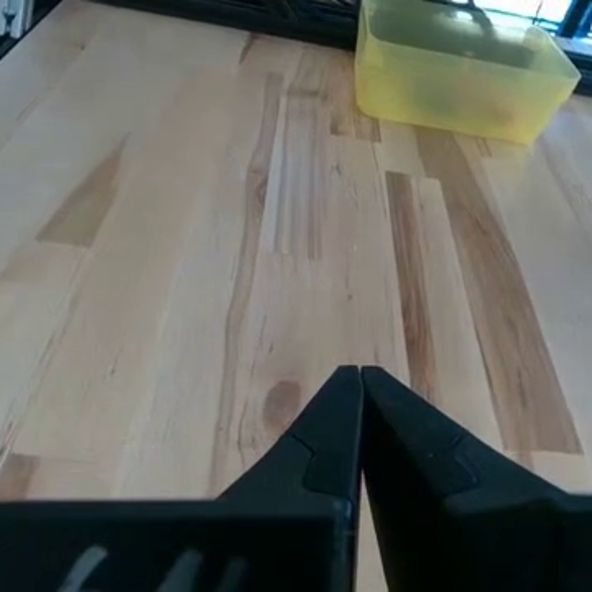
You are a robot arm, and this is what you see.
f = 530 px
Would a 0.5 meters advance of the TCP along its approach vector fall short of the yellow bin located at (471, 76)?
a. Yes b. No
b
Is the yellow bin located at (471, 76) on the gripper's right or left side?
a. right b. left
a
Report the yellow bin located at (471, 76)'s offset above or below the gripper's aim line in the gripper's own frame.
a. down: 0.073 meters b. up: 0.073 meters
b
